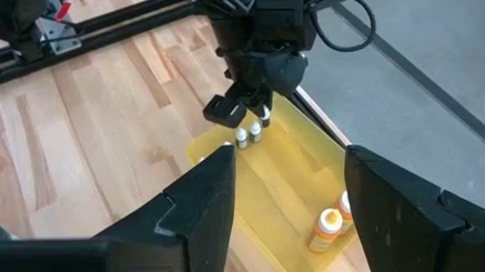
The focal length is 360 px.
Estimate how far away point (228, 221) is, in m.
0.09
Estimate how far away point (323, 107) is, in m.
1.76
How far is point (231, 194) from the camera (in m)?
0.10
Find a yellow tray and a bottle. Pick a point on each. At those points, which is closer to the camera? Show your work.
Yellow tray: pixel (291, 165), depth: about 59.3 cm
Bottle: pixel (327, 228), depth: about 44.0 cm
Comparison: 44.0 < 59.3
Answer: bottle
